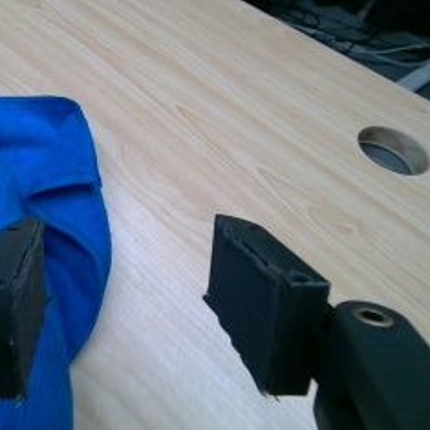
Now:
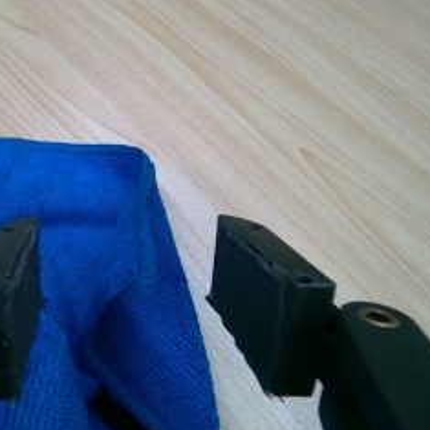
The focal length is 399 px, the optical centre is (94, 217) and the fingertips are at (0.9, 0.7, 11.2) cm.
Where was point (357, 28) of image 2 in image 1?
[220, 38]
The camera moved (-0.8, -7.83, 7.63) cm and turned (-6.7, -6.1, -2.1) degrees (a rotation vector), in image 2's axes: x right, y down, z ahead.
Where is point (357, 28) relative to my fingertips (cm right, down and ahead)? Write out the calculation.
In image 1: (220, 38)
Lens distortion: small
Corrected for the turn = (220, 38) rotated by (6.7, 6.1, 2.1) degrees = (287, -25)
Shift in x = 287 - 357 = -70 px
Pixels from centre = 287 - 94 = 193 px
Depth = (focal length * move right - pixels from centre * move ahead) / shift = (399 * (-0.8) - 193 * 7.63) / (-70) = (-319.2 - 1472.59) / (-70) = -1791.79 / (-70) = 25.6 cm
Right of the camera: about 17.1 cm
Down from the camera: about -12.3 cm
Offset = (right, down, depth) - fingertips = (17.1, -12.3, 25.6) - (0.9, 0.7, 11.2) = (16.2, -13.0, 14.4) cm
If I closed now, would that point be between the fingertips? no
